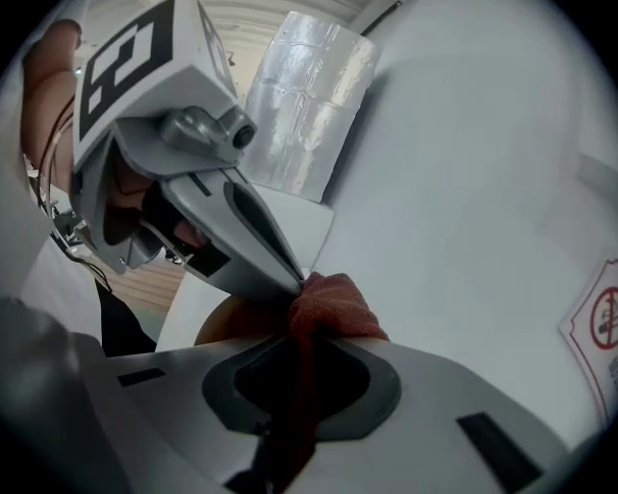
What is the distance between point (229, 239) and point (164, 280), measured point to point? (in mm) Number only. 1538
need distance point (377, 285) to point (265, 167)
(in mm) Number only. 491
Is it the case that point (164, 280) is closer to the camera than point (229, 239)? no
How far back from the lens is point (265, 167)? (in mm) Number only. 479
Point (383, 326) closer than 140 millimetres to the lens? no
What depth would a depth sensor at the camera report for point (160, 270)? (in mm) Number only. 1052
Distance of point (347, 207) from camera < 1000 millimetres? yes
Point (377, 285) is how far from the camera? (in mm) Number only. 330
